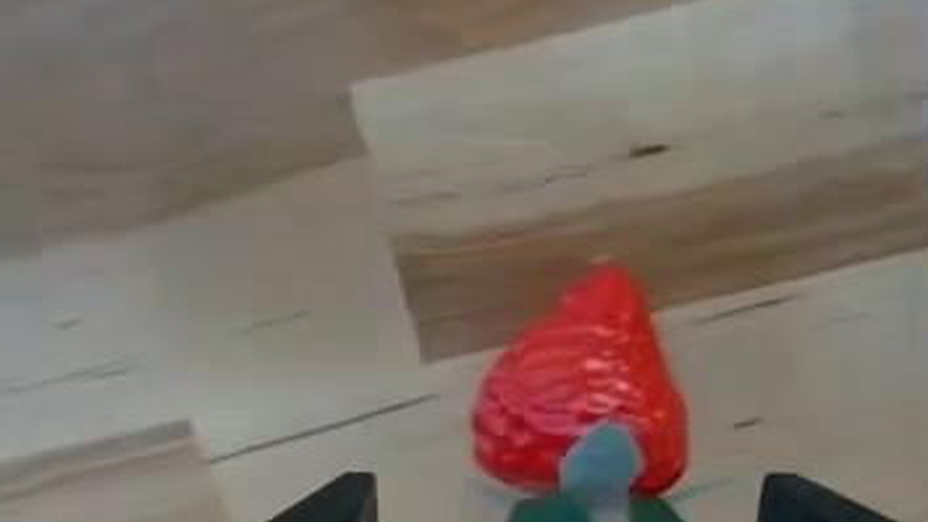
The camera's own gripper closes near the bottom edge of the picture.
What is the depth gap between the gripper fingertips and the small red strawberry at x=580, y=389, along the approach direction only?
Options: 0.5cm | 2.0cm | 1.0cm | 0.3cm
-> 2.0cm
